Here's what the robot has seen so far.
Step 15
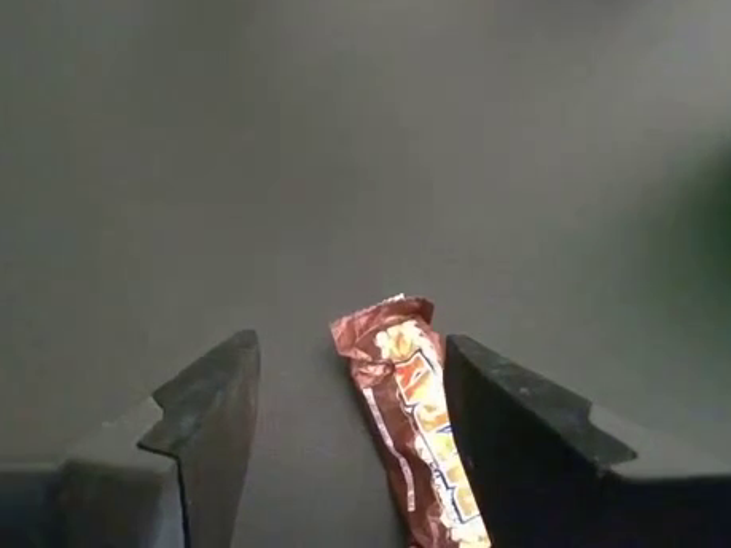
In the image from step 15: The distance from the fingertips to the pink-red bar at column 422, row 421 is 8 cm.
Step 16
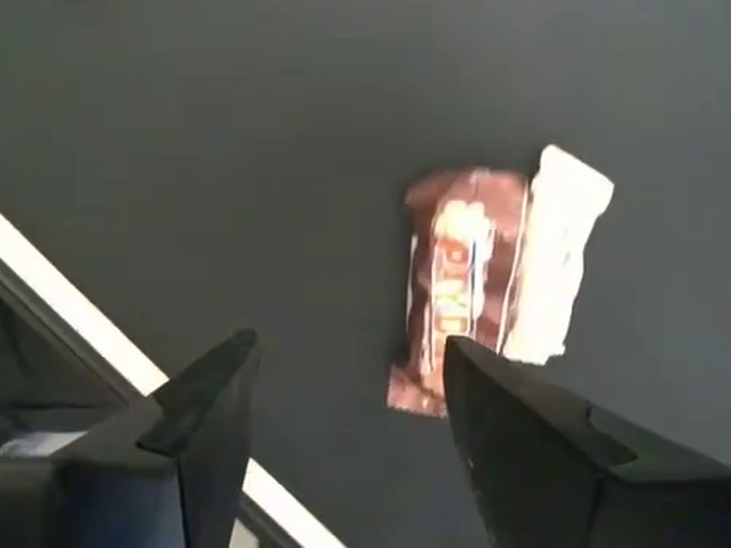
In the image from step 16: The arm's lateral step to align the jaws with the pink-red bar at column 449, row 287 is 4 cm to the right.
